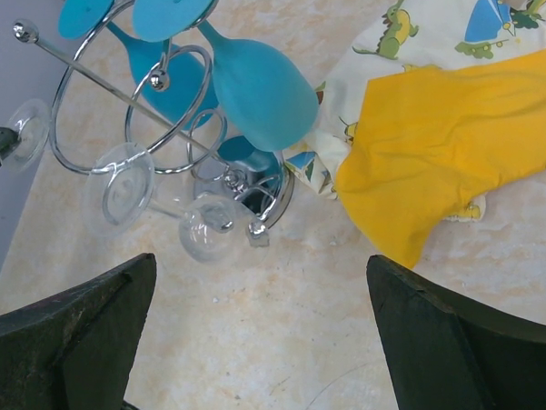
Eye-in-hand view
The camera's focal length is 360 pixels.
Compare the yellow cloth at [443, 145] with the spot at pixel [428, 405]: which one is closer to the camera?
Should be the spot at pixel [428, 405].
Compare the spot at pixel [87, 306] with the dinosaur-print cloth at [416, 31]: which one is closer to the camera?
Should be the spot at pixel [87, 306].
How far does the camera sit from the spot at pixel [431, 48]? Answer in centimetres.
Maybe 37.9 cm.
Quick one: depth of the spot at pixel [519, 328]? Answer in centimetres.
The depth is 7.2 cm.
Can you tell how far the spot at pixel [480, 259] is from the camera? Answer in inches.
It's 13.5 in away.
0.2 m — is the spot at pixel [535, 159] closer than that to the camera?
no
